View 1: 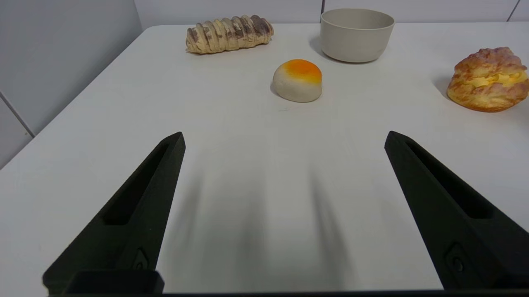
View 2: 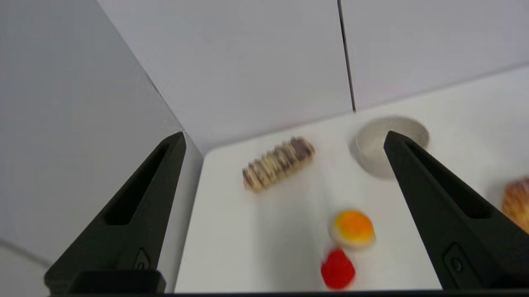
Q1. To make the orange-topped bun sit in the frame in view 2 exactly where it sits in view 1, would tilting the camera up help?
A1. no

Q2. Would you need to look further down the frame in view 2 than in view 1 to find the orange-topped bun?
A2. yes

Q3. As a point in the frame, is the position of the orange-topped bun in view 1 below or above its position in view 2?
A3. above

